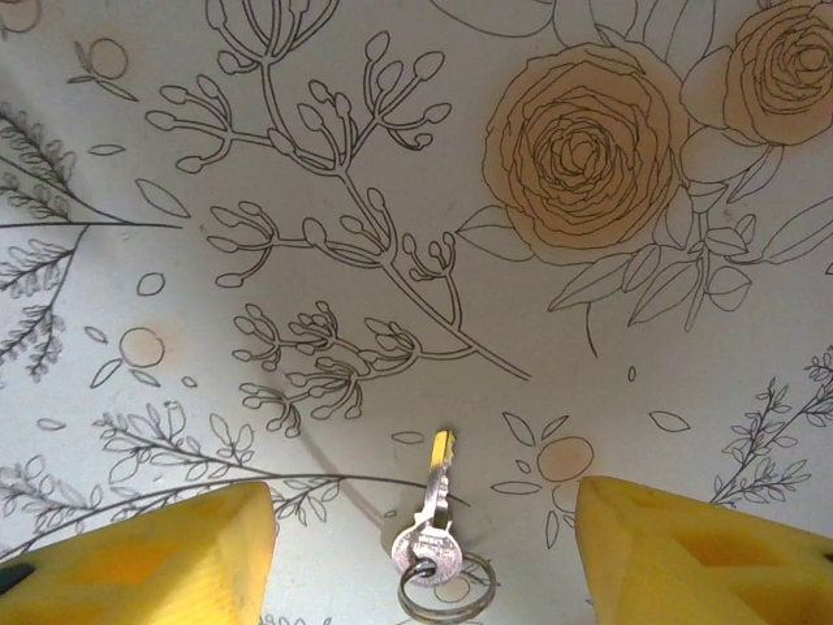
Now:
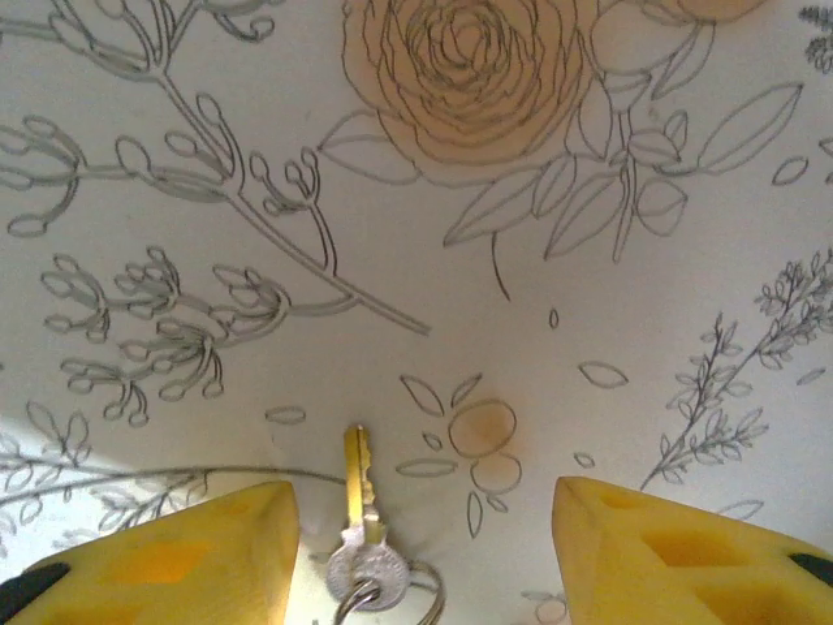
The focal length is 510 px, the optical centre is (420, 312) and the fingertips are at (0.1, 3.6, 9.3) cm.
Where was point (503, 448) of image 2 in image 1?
[580, 476]
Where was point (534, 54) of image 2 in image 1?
[633, 165]
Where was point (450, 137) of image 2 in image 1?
[561, 227]
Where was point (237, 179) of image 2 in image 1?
[391, 252]
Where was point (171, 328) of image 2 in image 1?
[326, 363]
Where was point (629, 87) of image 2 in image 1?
[709, 193]
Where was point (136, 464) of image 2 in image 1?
[286, 467]
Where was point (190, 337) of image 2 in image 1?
[340, 371]
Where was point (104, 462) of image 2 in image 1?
[262, 464]
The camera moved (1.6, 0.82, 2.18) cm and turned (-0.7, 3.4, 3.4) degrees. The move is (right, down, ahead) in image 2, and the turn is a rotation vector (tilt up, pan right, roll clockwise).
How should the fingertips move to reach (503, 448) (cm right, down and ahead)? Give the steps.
Match in image 1: (580, 476)
Lens distortion: small
Without the rotation = (580, 476) rotated by (0.7, -3.4, -3.4) degrees = (556, 458)
Shift in x = 556 - 503 = 53 px
Pixels from centre = 556 - 420 = 136 px
Depth = (focal length * move right - pixels from centre * move ahead) / shift = (510 * 1.6 - 136 * 2.18) / 53 = (816 - 296.48) / 53 = 519.52 / 53 = 9.8 cm
Right of the camera = (x - centre x) * depth / focal length = (503 - 420) * 9.8 / 510 = 1.6 cm
Down from the camera = (y - centre y) * depth / focal length = (448 - 312) * 9.8 / 510 = 2.6 cm
Offset = (right, down, depth) - fingertips = (1.6, 2.6, 9.8) - (0.1, 3.6, 9.3) = (1.5, -1.0, 0.5) cm
Between the fingers? maybe
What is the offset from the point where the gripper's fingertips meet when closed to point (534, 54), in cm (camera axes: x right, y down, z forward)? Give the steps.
Match in image 1: (633, 165)
Lens distortion: small
Without the rotation = (633, 165) rotated by (0.7, -3.4, -3.4) degrees = (590, 150)
Shift in y = 150 - 54 = 96 px
Pixels from centre = 150 - 312 = -162 px
Depth = (focal length * move down - pixels from centre * move ahead) / shift = (510 * 0.82 - (-162) * 2.18) / 96 = (418.2 - (-353.16)) / 96 = 771.36 / 96 = 8.0 cm
Right of the camera = (x - centre x) * depth / focal length = (534 - 420) * 8.0 / 510 = 1.8 cm
Down from the camera = (y - centre y) * depth / focal length = (54 - 312) * 8.0 / 510 = -4.0 cm
Offset = (right, down, depth) - fingertips = (1.8, -4.0, 8.0) - (0.1, 3.6, 9.3) = (1.7, -7.6, -1.3) cm
Between the fingers? no
